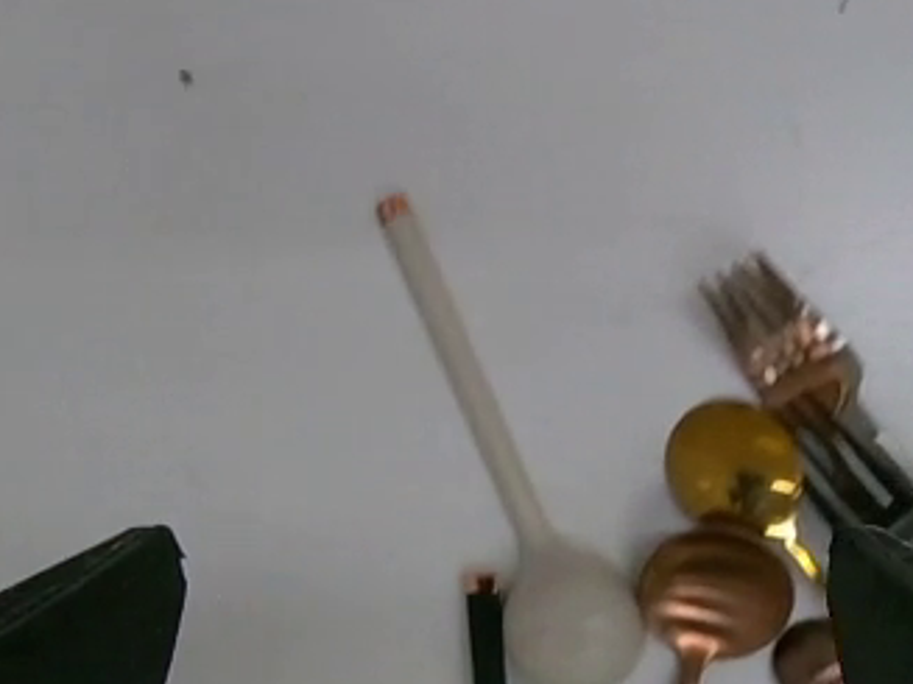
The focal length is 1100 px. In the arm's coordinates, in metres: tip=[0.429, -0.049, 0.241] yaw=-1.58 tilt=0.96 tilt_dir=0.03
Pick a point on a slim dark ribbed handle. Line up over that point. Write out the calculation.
Slim dark ribbed handle: pixel (484, 604)
Spot straight below the gripper: (559, 525)
Offset right in the image ≈ -0.025 m
Offset up in the image ≈ -0.026 m
Image right, in the arm's axes = (cos(yaw), sin(yaw)) = (cos(-1.58), sin(-1.58)) = (-0.009, -1.000)
Image up, in the arm's axes = (-sin(yaw), cos(yaw)) = (1.000, -0.009)
Move = offset right × image right + offset up × image up = -0.025 × (-0.009, -1.000) + (-0.026) × (1.000, -0.009) = (-0.026, 0.025) m
New position = tip + move = (0.429, -0.049) + (-0.026, 0.025) = (0.403, -0.024) m
Length of the move = √((-0.026)² + 0.025²) = 0.036 m
Lined up already (within 0.02 m)? 0.036 ≥ 0.02, so no
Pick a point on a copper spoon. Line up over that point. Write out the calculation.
Copper spoon: pixel (713, 590)
Spot straight below the gripper: (559, 525)
Offset right in the image ≈ 0.048 m
Offset up in the image ≈ -0.021 m
Image right, in the arm's axes = (cos(yaw), sin(yaw)) = (cos(-1.58), sin(-1.58)) = (-0.009, -1.000)
Image up, in the arm's axes = (-sin(yaw), cos(yaw)) = (1.000, -0.009)
Move = offset right × image right + offset up × image up = 0.048 × (-0.009, -1.000) + (-0.021) × (1.000, -0.009) = (-0.021, -0.048) m
New position = tip + move = (0.429, -0.049) + (-0.021, -0.048) = (0.408, -0.097) m
Length of the move = √((-0.021)² + (-0.048)²) = 0.052 m
Lined up already (within 0.02 m)? 0.052 ≥ 0.02, so no
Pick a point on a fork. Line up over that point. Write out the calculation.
Fork: pixel (799, 361)
Spot straight below the gripper: (559, 525)
Offset right in the image ≈ 0.078 m
Offset up in the image ≈ 0.052 m
Image right, in the arm's axes = (cos(yaw), sin(yaw)) = (cos(-1.58), sin(-1.58)) = (-0.009, -1.000)
Image up, in the arm's axes = (-sin(yaw), cos(yaw)) = (1.000, -0.009)
Move = offset right × image right + offset up × image up = 0.078 × (-0.009, -1.000) + 0.052 × (1.000, -0.009) = (0.051, -0.078) m
New position = tip + move = (0.429, -0.049) + (0.051, -0.078) = (0.480, -0.127) m
Length of the move = √(0.051² + (-0.078)²) = 0.093 m
Lined up already (within 0.02 m)? 0.093 ≥ 0.02, so no
